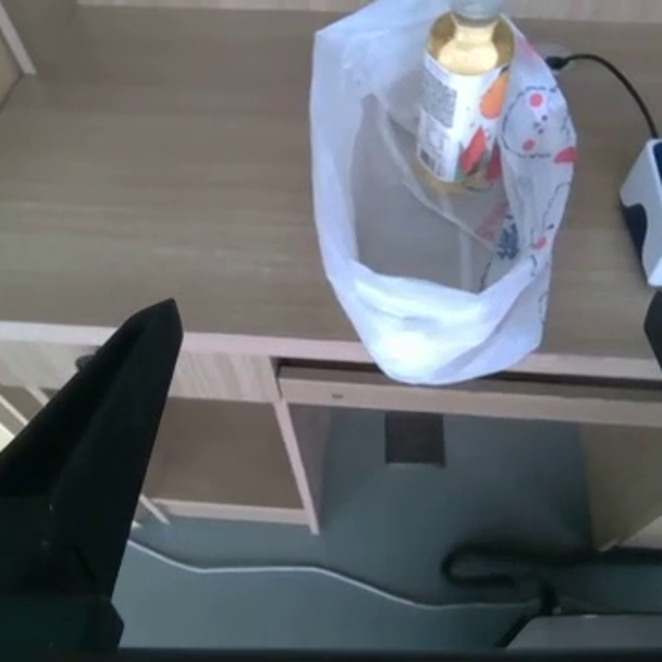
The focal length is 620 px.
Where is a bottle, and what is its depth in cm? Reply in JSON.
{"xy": [471, 35], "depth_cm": 45.1}
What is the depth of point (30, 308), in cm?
49.6
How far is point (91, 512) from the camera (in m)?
0.090
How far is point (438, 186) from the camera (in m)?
0.559
